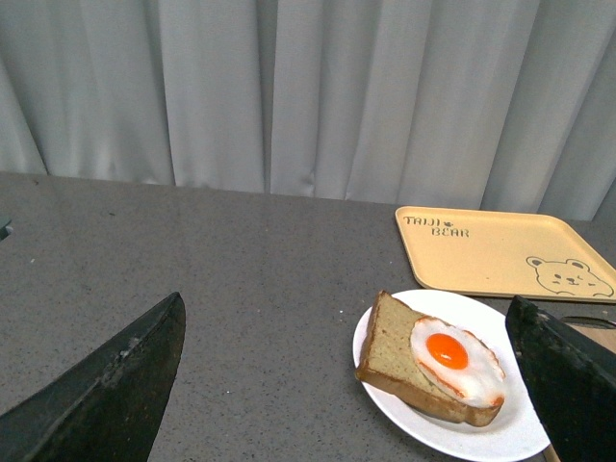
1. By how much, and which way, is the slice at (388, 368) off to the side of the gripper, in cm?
6.6 cm right
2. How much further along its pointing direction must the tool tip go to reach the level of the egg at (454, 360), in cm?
18.4 cm
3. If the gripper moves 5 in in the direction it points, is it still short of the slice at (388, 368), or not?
yes
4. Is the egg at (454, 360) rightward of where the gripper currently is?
yes
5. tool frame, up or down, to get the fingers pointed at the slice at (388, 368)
down
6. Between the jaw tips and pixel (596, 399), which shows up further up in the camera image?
the jaw tips
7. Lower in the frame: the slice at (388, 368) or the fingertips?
the slice at (388, 368)
